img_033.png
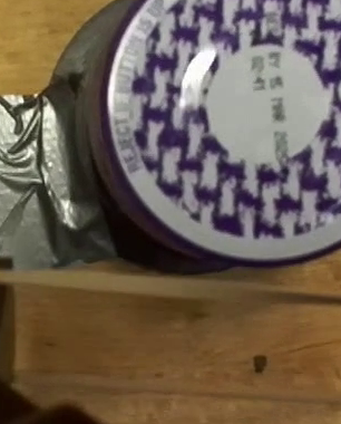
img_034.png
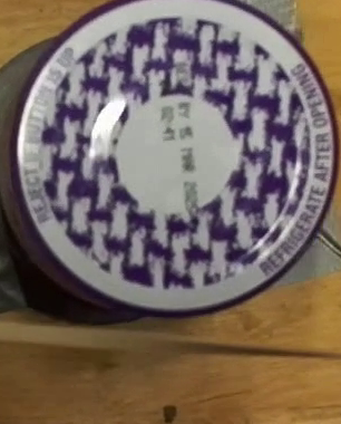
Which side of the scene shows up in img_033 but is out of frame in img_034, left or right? Left
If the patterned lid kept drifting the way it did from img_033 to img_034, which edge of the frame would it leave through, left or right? Left
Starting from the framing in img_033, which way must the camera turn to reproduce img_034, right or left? Right
